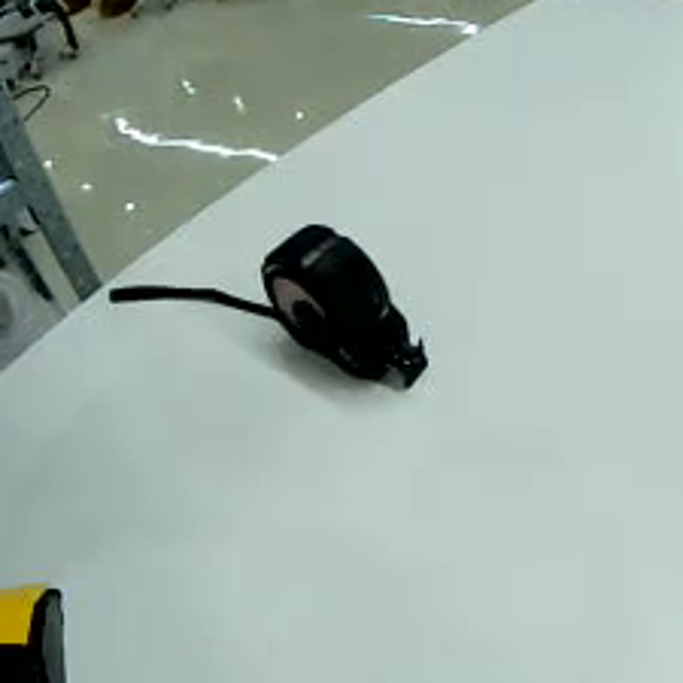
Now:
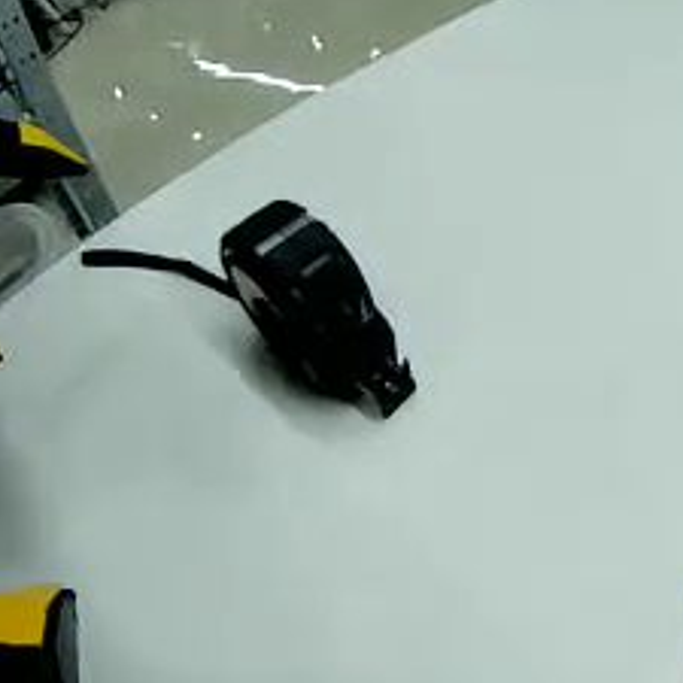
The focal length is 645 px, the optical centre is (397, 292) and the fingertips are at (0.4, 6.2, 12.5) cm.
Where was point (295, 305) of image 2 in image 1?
[335, 303]
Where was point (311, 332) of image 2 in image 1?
[348, 323]
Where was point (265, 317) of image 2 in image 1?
[305, 318]
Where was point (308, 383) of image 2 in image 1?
[344, 367]
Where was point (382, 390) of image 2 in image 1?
[403, 366]
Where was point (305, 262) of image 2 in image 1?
[340, 268]
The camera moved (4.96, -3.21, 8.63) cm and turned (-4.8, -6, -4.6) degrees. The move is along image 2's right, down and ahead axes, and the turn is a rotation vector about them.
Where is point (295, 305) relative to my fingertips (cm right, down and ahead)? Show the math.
In image 1: (335, 303)
Lens distortion: small
With the camera's turn undone = (335, 303) rotated by (4.8, 6, 4.6) degrees = (404, 247)
Disparity in x = 404 − 295 = 109 px
Pixels from centre = 404 − 397 = 7 px
Depth = (focal length × move right − pixels from centre × move ahead) ÷ disparity = (645 × 4.96 − 7 × 8.63) ÷ 109 = (3199.2 − 60.41) ÷ 109 = 3138.79 ÷ 109 = 28.8 cm
Right of the camera = (x − centre x) × depth ÷ focal length = (295 − 397) × 28.8 ÷ 645 = -4.6 cm
Down from the camera = (y − centre y) × depth ÷ focal length = (305 − 292) × 28.8 ÷ 645 = 0.6 cm
Offset = (right, down, depth) − fingertips = (-4.6, 0.6, 28.8) − (0.4, 6.2, 12.5) = (-5.0, -5.6, 16.3) cm
If I closed now, would that point be between the fingertips? no
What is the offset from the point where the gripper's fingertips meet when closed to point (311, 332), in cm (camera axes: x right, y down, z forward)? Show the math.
In image 1: (348, 323)
Lens distortion: small
With the camera's turn undone = (348, 323) rotated by (4.8, 6, 4.6) degrees = (415, 268)
Disparity in x = 415 − 311 = 104 px
Pixels from centre = 415 − 397 = 18 px
Depth = (focal length × move right − pixels from centre × move ahead) ÷ disparity = (645 × 4.96 − 18 × 8.63) ÷ 104 = (3199.2 − 155.34) ÷ 104 = 3043.86 ÷ 104 = 29.3 cm
Right of the camera = (x − centre x) × depth ÷ focal length = (311 − 397) × 29.3 ÷ 645 = -3.9 cm
Down from the camera = (y − centre y) × depth ÷ focal length = (332 − 292) × 29.3 ÷ 645 = 1.8 cm
Offset = (right, down, depth) − fingertips = (-3.9, 1.8, 29.3) − (0.4, 6.2, 12.5) = (-4.3, -4.4, 16.8) cm
If I closed now, would that point be between the fingertips? no
